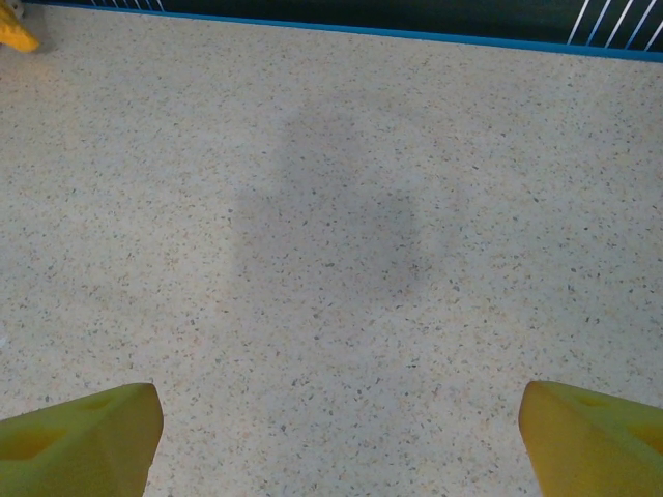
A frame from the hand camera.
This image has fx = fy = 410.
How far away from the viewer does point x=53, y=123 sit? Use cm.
~44.7 centimetres
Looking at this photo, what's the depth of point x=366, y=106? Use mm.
~406 millimetres
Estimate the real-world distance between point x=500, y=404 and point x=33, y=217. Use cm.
~44.4 centimetres
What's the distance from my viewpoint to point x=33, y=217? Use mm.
~391 millimetres
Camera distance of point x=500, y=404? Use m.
~0.273 metres
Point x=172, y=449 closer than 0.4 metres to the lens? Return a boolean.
true
